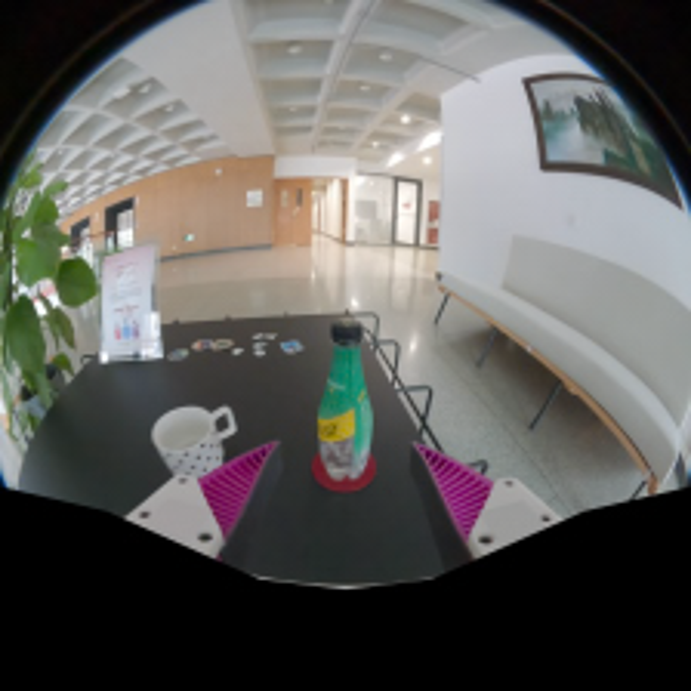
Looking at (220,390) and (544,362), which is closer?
(220,390)

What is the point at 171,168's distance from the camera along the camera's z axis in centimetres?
483.8

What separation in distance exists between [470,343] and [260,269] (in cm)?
358.6

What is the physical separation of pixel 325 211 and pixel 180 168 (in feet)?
14.38

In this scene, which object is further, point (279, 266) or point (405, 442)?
point (279, 266)

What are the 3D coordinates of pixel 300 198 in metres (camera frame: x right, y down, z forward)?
(-1.176, -3.817, 6.275)

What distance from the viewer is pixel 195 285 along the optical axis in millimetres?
3377

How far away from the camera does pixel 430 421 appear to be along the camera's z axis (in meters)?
1.00

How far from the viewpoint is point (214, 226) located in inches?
231.62

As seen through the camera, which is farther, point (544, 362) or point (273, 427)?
point (544, 362)

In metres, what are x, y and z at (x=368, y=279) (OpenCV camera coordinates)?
(0.311, -0.891, 3.590)

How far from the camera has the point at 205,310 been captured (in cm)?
230.6

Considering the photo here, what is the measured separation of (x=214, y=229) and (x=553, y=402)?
7.36 metres

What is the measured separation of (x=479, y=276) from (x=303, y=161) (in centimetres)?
579.1

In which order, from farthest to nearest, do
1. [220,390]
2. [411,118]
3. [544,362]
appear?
[411,118] → [544,362] → [220,390]

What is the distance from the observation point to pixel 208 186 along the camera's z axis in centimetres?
543.0

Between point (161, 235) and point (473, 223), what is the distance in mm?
7147

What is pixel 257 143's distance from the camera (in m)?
4.60

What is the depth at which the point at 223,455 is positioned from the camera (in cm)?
35.1

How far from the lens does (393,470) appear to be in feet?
1.15

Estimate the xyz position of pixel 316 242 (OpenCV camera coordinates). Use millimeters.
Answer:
(-798, -2776, 6921)

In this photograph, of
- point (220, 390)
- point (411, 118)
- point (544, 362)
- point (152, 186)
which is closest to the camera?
point (220, 390)

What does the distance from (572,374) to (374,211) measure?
21.798 feet
